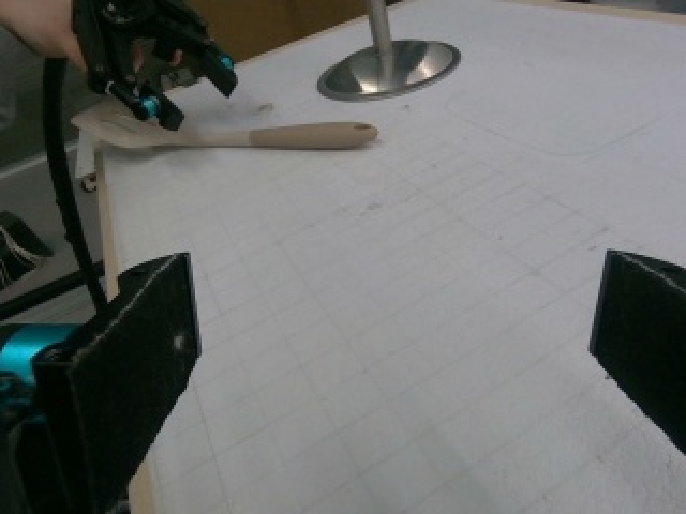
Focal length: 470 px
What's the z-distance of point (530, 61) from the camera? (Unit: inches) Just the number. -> 16.6
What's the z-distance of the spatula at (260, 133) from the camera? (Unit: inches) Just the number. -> 15.7
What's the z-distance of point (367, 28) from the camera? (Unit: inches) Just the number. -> 25.1
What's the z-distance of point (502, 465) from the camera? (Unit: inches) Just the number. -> 6.1
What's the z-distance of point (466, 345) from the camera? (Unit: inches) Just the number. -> 7.7
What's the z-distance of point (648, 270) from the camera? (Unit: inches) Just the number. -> 3.2
